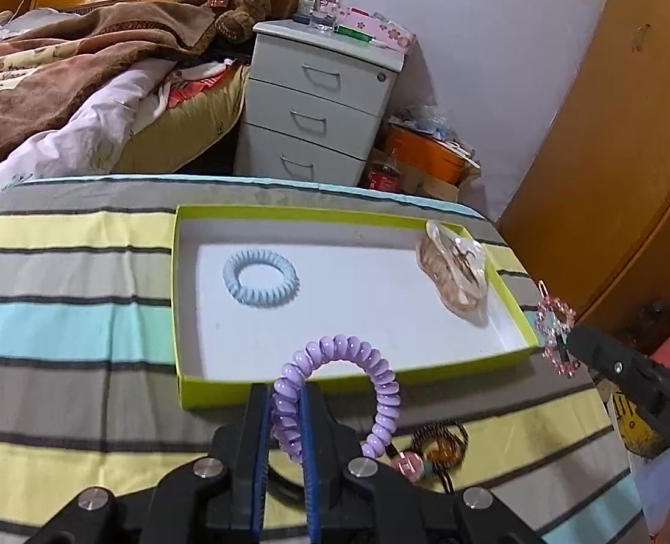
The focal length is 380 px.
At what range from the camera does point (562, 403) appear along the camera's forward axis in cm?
28.6

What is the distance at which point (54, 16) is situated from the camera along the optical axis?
96.0 centimetres

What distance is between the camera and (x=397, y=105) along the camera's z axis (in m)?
1.321

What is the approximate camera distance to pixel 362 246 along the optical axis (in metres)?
0.343

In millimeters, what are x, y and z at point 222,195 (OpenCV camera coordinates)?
(-104, -73, 338)

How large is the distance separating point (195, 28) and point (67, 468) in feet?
3.712

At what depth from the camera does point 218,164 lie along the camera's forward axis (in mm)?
1171

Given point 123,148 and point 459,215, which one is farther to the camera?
point 123,148

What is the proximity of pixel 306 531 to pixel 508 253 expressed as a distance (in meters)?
0.396

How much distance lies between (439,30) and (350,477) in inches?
57.13

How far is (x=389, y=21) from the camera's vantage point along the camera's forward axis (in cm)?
112.9

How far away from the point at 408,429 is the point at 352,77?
0.900 m

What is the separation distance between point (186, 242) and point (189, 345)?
97 mm

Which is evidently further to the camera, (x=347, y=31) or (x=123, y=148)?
(x=347, y=31)

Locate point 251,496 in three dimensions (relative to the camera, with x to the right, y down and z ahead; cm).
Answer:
(-1.6, 4.5, 6.5)

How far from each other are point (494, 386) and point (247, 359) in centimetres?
19.6

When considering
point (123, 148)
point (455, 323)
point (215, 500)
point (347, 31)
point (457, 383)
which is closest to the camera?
point (215, 500)

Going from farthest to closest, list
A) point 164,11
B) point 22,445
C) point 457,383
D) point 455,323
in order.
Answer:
point 164,11 > point 455,323 > point 457,383 > point 22,445

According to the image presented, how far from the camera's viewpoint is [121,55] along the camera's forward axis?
0.610m

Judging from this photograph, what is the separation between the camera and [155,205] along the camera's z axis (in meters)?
0.302

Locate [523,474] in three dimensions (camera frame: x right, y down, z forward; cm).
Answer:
(14.5, 14.4, 22.3)

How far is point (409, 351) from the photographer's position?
0.272 m
